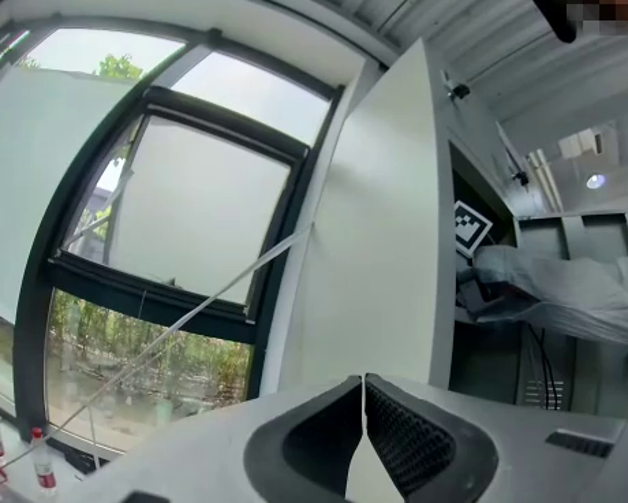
In the depth comparison of the spot at pixel column 198, row 356 and the spot at pixel column 306, row 133, the closer one is the spot at pixel column 198, row 356.
In the real scene, the spot at pixel column 365, row 200 and the spot at pixel column 343, row 253 are separated by 95 millimetres, point to point.
From the lens, the spot at pixel column 321, row 401 is about 76 millimetres away.
The range from the camera to the spot at pixel column 165, row 297 is 639 millimetres.
